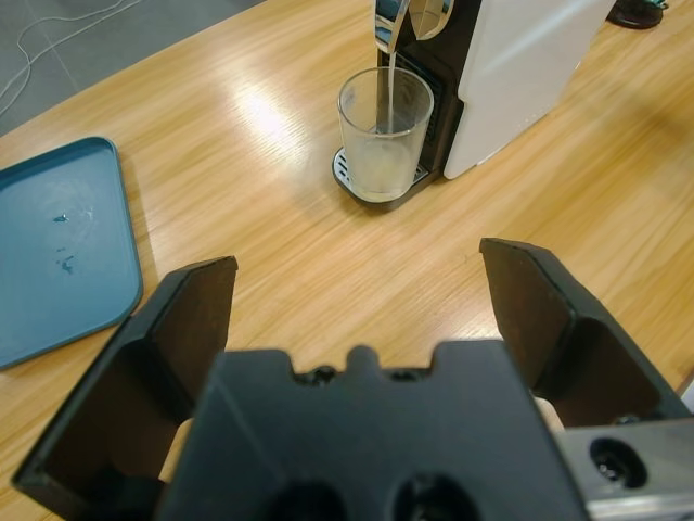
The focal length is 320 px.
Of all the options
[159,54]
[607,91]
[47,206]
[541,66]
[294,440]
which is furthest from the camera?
[159,54]

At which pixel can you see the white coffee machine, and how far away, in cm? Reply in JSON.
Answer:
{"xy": [521, 65], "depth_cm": 25.1}

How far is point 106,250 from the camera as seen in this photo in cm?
31.8

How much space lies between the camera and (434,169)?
0.320 m

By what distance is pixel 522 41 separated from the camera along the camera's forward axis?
22.7 cm

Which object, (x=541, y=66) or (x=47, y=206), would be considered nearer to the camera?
(x=541, y=66)

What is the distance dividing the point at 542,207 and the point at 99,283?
0.445 meters

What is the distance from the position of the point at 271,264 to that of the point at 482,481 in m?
0.292

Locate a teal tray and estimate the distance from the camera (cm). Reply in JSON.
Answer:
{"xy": [54, 250], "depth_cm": 32.0}

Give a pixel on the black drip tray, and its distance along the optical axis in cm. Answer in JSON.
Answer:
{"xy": [344, 182], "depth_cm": 31.7}

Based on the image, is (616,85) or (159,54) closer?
(616,85)

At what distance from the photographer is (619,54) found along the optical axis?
422 mm

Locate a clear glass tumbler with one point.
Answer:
(385, 130)

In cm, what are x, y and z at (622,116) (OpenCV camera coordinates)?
(32.1, -19.7, 37.7)

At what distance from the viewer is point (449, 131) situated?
0.917 feet

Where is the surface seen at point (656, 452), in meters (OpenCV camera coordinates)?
(0.044, 0.025, 0.046)

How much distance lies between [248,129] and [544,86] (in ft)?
1.041

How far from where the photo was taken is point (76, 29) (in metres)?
1.704

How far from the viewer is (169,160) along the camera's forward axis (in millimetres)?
365

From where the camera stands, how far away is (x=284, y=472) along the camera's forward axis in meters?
0.042
